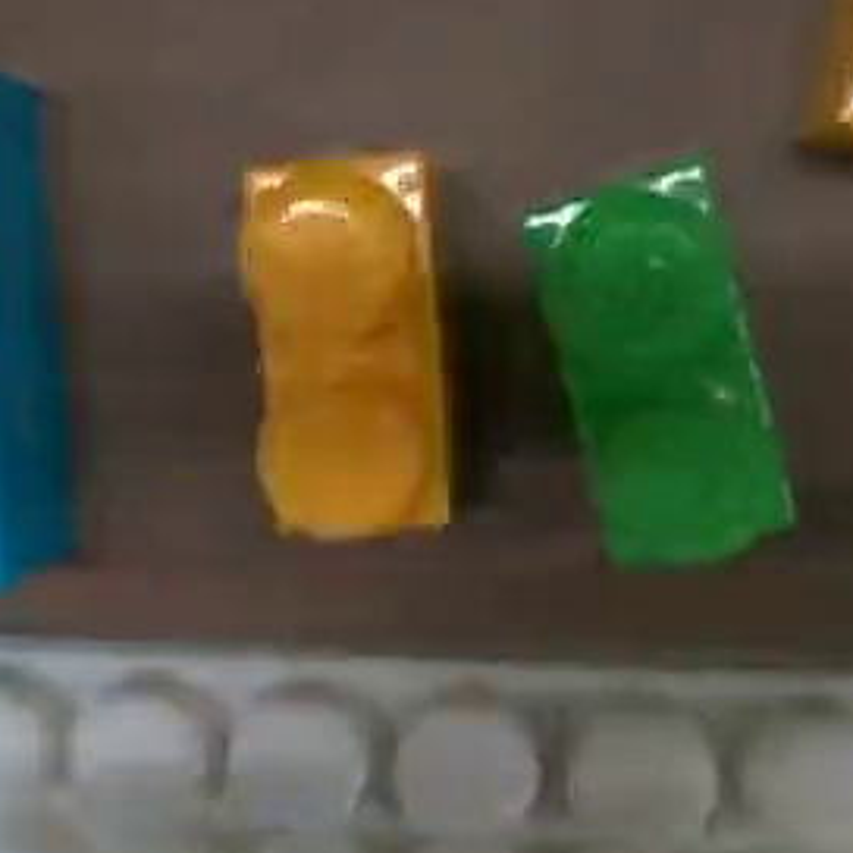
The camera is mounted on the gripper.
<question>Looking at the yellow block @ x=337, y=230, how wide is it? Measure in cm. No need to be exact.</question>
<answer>Maybe 3cm.</answer>
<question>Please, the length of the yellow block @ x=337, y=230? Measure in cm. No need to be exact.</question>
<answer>around 6cm</answer>
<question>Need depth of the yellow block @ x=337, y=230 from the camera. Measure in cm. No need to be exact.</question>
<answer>The camera is 18cm from the yellow block @ x=337, y=230.</answer>
